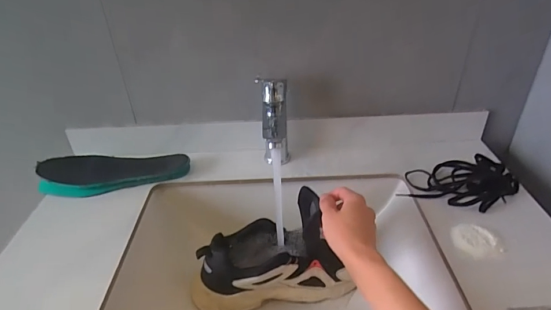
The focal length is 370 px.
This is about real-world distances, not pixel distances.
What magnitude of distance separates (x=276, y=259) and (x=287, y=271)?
0.025 m

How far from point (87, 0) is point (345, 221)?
0.743m

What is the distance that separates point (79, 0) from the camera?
2.634ft

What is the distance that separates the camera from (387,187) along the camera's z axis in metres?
0.686

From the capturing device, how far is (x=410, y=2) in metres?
0.617

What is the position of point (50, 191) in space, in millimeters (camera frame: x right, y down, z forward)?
(-380, 61, 619)

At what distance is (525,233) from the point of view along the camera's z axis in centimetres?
51.3

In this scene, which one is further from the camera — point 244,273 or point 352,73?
point 352,73

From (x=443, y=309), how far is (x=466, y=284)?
46 mm

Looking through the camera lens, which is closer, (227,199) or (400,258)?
(400,258)

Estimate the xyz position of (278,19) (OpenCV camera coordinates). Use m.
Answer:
(0.005, -0.260, 0.703)

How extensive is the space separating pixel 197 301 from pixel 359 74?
0.489m

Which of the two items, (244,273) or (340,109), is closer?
(244,273)

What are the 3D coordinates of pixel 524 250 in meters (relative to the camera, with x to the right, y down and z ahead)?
(0.329, 0.126, 0.486)

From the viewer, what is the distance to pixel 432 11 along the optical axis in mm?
599

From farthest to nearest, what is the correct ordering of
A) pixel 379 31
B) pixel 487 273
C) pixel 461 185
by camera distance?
pixel 379 31
pixel 461 185
pixel 487 273

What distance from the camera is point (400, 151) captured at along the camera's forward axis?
666 mm

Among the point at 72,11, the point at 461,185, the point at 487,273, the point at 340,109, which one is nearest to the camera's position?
the point at 487,273

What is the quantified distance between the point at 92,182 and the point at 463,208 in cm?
61.0

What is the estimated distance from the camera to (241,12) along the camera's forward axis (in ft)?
2.278

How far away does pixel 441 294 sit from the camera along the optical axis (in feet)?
1.580

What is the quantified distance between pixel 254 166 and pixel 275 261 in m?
0.216

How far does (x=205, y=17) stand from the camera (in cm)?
68.3
